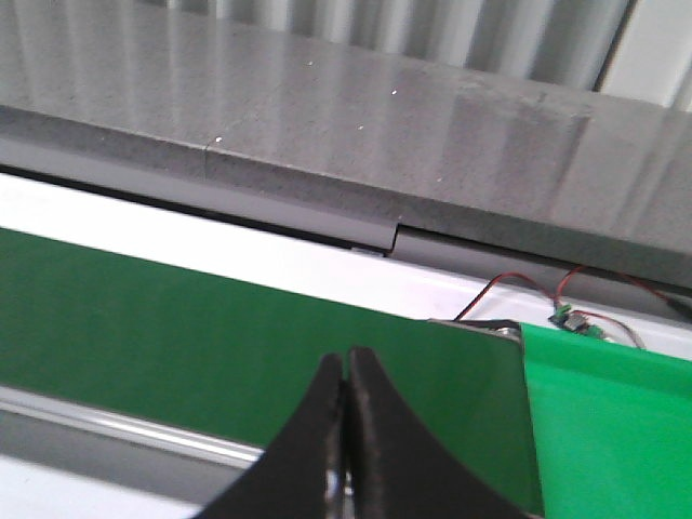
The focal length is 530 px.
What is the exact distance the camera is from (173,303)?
412 millimetres

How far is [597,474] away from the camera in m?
0.414

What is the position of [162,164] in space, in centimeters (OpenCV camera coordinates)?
(-20.6, -9.4, 61.2)

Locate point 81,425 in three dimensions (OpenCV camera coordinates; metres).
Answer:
(-0.159, 0.109, 0.328)

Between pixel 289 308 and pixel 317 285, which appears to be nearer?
pixel 289 308

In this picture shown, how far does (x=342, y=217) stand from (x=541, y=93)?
592 millimetres

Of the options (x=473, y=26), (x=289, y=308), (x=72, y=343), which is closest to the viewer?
(x=72, y=343)

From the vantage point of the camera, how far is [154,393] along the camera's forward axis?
0.341m

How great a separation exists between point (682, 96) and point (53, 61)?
1.123 metres

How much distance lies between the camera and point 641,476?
41.7cm

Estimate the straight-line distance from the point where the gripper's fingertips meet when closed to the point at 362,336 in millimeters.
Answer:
297

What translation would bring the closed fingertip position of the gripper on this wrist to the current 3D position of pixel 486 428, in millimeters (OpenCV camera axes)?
(91, 88, 236)

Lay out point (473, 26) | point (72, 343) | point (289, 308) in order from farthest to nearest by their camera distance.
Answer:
point (473, 26) > point (289, 308) > point (72, 343)

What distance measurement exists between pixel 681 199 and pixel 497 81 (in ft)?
1.530

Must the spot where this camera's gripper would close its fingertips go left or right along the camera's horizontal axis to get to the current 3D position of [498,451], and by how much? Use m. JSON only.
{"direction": "right", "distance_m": 0.096}

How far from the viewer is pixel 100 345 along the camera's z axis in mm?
366

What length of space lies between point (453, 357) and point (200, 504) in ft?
0.671

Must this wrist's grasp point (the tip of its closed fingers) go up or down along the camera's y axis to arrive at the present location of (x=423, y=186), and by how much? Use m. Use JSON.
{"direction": "up", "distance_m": 0.099}

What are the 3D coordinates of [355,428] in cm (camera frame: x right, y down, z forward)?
(0.2, 3.0, 8.8)

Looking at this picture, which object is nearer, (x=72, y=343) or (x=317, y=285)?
(x=72, y=343)

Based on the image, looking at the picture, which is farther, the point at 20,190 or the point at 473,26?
the point at 473,26

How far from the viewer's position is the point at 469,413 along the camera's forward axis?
14.22 inches

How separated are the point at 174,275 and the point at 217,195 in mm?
209

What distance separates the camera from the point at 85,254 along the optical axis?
44.7 cm

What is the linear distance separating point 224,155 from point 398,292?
0.245 meters

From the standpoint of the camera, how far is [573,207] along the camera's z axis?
605mm

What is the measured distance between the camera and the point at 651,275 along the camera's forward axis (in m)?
0.567
